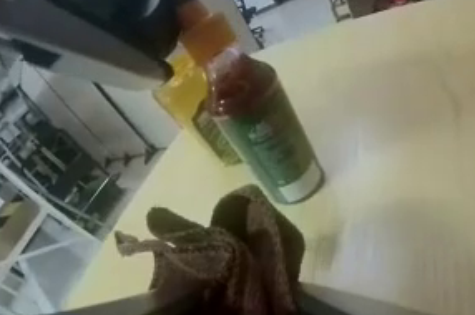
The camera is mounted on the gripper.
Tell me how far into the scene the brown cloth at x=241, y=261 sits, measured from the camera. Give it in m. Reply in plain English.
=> The brown cloth at x=241, y=261 appears at a camera distance of 0.094 m.
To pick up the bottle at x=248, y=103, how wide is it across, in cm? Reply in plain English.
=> The width across the bottle at x=248, y=103 works out to 4.8 cm.
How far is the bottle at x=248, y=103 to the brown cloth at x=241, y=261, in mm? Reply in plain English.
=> Straight-line distance, the bottle at x=248, y=103 to the brown cloth at x=241, y=261: 93 mm.
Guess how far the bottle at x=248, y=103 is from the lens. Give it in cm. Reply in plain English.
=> The distance from the camera to the bottle at x=248, y=103 is 15.1 cm.
